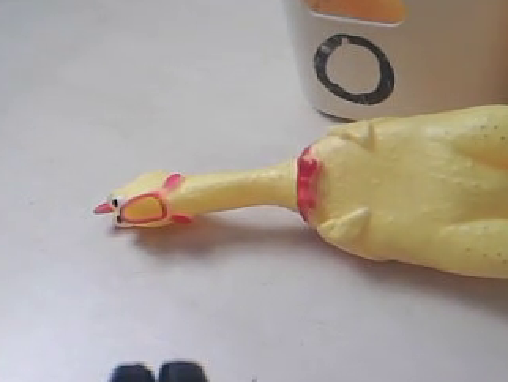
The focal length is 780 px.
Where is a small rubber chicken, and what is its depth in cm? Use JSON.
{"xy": [437, 190], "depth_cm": 42.2}
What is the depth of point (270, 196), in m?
0.493
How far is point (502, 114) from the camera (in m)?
0.409
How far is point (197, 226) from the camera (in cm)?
54.1
